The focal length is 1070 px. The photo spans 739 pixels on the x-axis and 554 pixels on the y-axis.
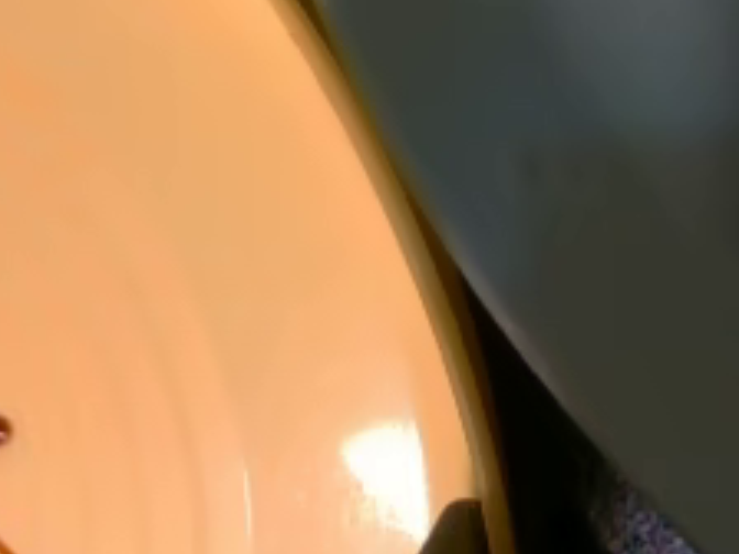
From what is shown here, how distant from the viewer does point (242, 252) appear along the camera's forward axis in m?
0.101

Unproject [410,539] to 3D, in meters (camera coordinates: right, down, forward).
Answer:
(0.004, 0.025, 0.105)

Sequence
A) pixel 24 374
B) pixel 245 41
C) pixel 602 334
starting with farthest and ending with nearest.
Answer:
pixel 24 374 → pixel 245 41 → pixel 602 334

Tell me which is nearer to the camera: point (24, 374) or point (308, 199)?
point (308, 199)

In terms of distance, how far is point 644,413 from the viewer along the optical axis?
0.235 feet

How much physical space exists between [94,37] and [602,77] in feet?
0.164

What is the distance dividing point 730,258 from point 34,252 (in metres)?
0.070

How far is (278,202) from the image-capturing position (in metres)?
0.098

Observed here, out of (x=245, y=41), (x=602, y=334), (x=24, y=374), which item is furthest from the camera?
(x=24, y=374)

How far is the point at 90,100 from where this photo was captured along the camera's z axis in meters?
0.102

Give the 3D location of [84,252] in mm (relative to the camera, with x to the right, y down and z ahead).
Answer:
(-28, -3, 109)

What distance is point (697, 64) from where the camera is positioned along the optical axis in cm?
7.0

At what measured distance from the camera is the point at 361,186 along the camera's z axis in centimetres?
9.3

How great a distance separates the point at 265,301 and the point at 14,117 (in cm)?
3.1

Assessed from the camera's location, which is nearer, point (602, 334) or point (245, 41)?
point (602, 334)

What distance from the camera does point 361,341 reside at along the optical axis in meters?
0.099

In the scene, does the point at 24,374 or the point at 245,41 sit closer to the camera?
the point at 245,41

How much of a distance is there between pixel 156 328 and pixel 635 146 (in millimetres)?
55

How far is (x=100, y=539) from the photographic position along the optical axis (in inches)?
4.84

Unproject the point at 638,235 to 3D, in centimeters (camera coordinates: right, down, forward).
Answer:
(1.9, -0.3, 7.3)

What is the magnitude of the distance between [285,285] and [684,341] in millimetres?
41

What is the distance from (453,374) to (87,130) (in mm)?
41

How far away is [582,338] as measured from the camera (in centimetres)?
7.2
